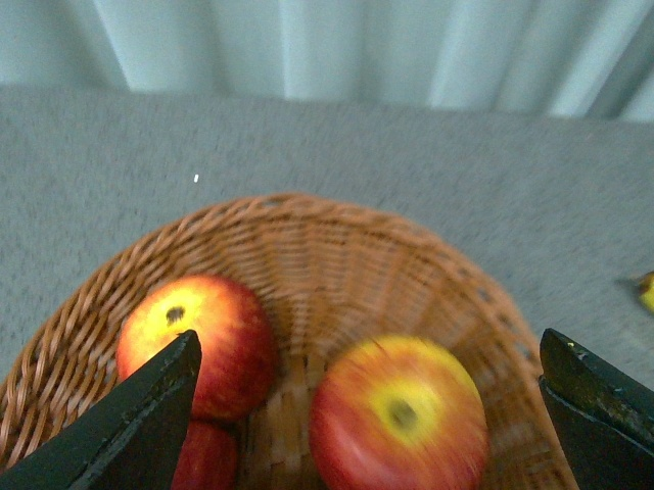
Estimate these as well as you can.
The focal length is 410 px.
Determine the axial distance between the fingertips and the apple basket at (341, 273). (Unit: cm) 12.5 centimeters
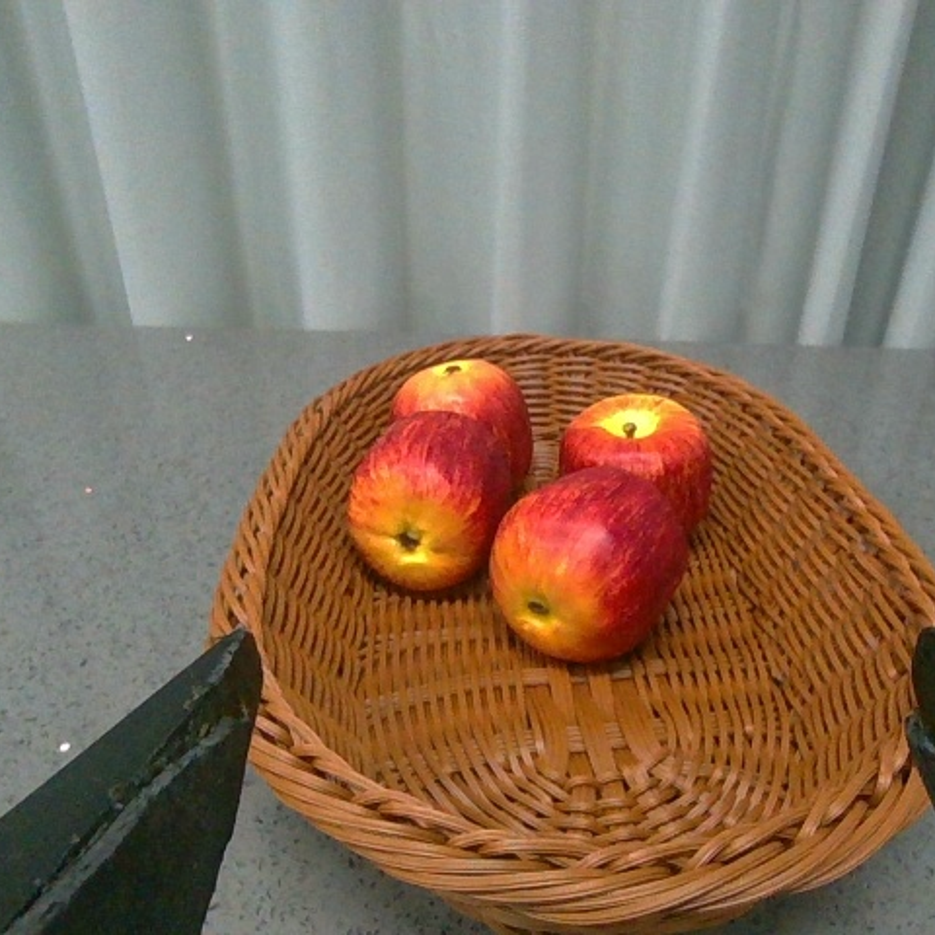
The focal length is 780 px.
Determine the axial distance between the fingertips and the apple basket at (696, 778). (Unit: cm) 9.2 centimeters
